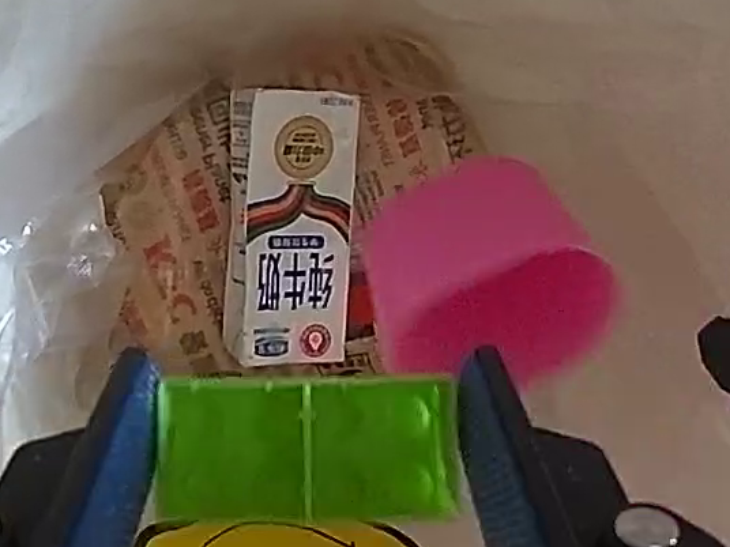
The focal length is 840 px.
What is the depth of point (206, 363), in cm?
34.2
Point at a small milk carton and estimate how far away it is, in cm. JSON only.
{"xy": [289, 143], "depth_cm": 34.4}
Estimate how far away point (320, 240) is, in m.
0.342
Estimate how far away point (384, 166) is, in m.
0.347
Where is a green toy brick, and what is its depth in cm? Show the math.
Pixel: (364, 444)
Opposite edges: (158, 450), (455, 448)
Apparent size = √((455 - 158)² + (450 - 448)²) = 297 px
Actual size ≈ 4.0 cm
Distance = focal length · actual size / apparent size = 840 · 4.0 / 297 = 11.3 cm
